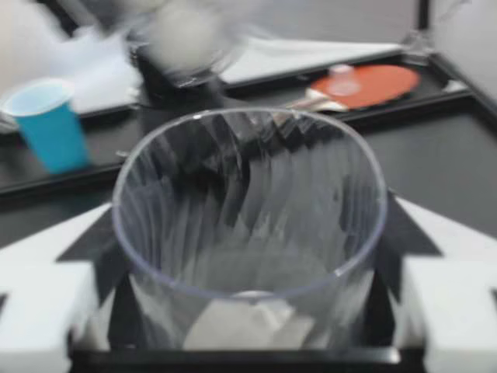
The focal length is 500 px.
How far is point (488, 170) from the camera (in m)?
0.60
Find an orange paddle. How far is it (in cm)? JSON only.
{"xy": [362, 85], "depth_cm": 79.3}
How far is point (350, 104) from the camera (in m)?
0.74
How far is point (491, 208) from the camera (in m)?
0.55
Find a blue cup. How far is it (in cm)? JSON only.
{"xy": [50, 123], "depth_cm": 65.7}
